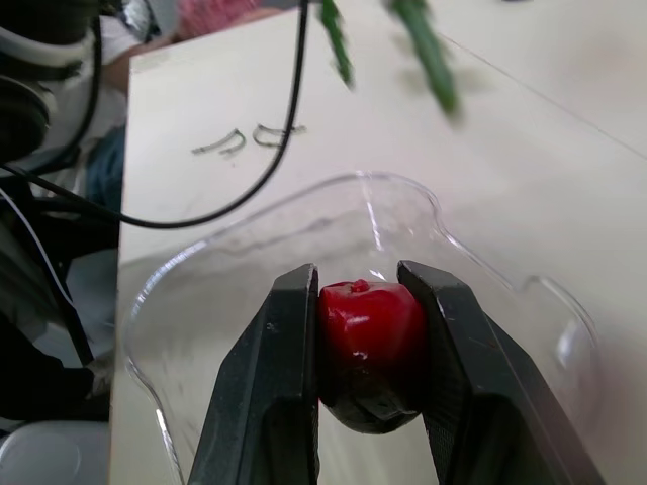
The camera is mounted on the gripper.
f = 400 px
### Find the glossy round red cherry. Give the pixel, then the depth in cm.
(369,325), 7 cm

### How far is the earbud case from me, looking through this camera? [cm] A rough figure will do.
not found

